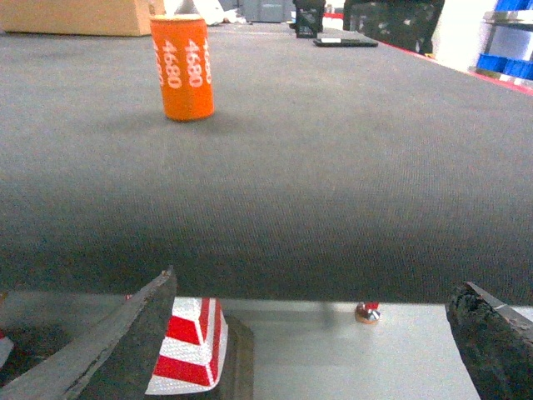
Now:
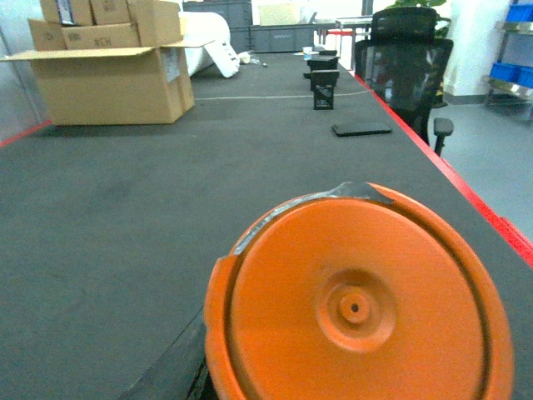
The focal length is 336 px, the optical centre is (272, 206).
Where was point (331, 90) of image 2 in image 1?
[316, 16]
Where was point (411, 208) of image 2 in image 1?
moved
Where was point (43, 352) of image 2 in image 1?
out of view
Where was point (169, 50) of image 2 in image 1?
out of view
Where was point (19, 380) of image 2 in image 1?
out of view
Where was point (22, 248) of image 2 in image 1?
out of view
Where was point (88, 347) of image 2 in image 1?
out of view
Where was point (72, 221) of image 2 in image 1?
out of view
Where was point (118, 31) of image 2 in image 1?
out of view
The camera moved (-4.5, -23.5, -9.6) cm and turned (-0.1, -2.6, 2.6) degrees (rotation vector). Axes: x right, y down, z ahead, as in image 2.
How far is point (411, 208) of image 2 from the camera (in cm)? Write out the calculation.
Same point in image 1: it moved, so can't triangulate
Estimated depth ≈ 7.0 cm
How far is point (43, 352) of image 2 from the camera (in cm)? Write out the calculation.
Same point in image 1: out of view, so can't triangulate
Estimated depth ≈ 39.7 cm
